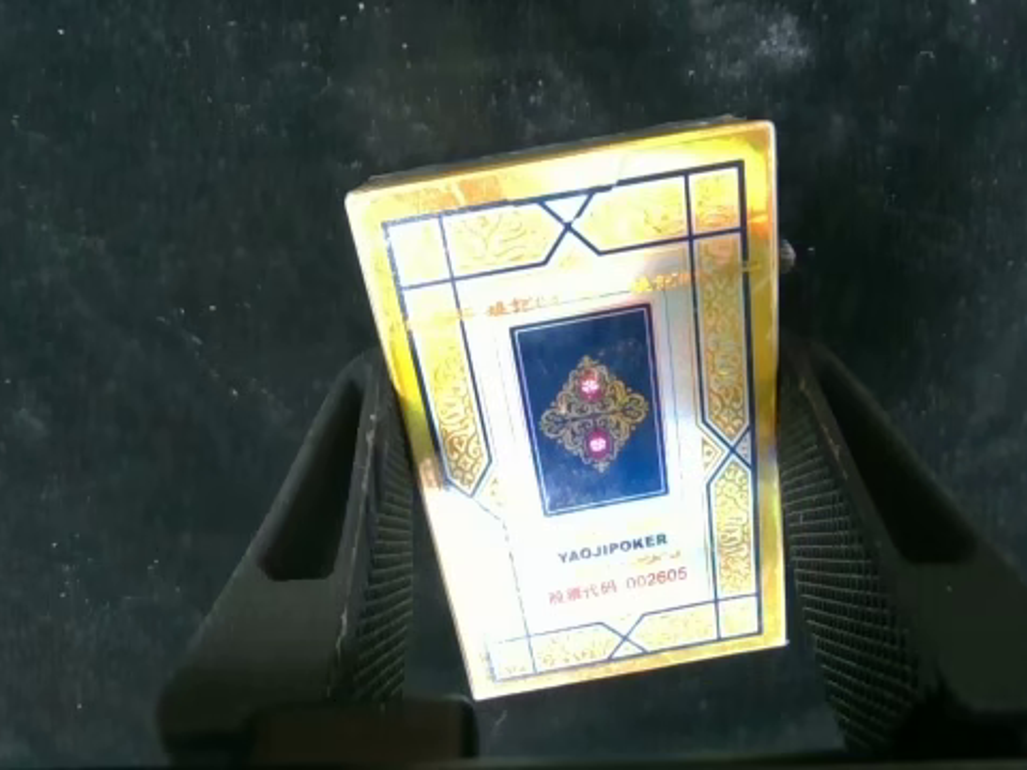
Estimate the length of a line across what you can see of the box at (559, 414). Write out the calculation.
Actual size ≈ 6.1 cm
Opposite edges: (412, 441), (774, 377)
Size in pixels = sqrt((774 - 412)^2 + (441 - 377)^2) = 368 px
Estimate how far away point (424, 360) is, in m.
0.109
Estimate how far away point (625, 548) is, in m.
0.125
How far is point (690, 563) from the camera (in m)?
0.127
